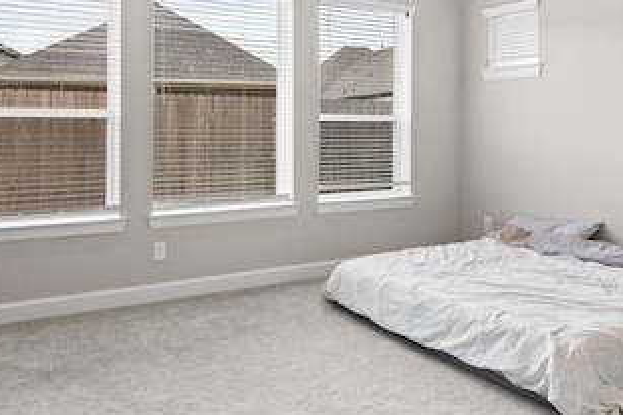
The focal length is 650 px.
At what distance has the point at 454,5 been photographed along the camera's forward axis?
572cm

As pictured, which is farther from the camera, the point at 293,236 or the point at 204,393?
the point at 293,236

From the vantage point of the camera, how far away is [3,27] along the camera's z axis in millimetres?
3813

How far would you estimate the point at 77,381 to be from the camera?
318cm

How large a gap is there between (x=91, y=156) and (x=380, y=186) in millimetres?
2421

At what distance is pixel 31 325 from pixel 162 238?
0.95m

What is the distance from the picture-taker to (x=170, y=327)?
3.96 meters

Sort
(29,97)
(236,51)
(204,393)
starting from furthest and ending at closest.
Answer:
(236,51) > (29,97) > (204,393)

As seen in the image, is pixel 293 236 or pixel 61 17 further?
pixel 293 236

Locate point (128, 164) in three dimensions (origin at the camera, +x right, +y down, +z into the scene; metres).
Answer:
(-1.21, -0.30, 4.26)

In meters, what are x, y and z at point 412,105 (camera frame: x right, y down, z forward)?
(0.87, -0.89, 5.56)

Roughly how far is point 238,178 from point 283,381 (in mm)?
1952

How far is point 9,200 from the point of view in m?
3.98

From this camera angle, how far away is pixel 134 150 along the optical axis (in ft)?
14.0

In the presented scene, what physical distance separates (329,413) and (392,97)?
326 centimetres

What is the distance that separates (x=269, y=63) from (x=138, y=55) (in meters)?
1.04

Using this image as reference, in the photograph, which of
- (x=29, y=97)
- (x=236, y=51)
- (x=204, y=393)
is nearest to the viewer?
(x=204, y=393)

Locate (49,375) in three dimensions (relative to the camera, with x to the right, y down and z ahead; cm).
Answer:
(-126, 79, 325)

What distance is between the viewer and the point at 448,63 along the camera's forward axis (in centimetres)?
574

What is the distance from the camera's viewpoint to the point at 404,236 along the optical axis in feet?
18.6

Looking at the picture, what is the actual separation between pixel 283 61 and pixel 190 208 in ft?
4.32

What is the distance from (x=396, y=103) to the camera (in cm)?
555

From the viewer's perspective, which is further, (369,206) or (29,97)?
(369,206)
